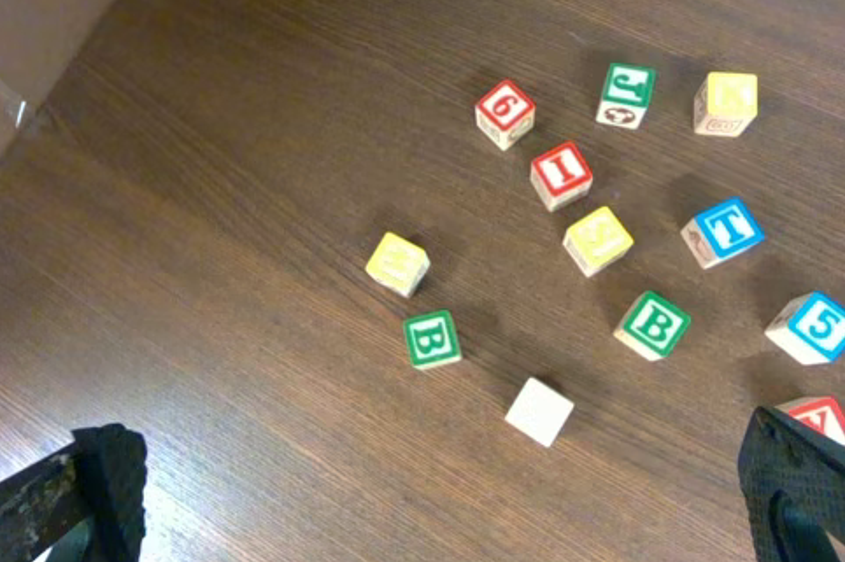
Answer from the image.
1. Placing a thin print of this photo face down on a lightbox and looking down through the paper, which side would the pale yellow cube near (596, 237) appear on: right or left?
left
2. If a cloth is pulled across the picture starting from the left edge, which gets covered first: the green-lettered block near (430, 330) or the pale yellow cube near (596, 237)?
the green-lettered block
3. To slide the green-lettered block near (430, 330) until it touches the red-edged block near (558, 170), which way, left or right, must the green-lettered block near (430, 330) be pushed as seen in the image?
right
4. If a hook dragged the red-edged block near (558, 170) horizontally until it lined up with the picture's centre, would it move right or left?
left
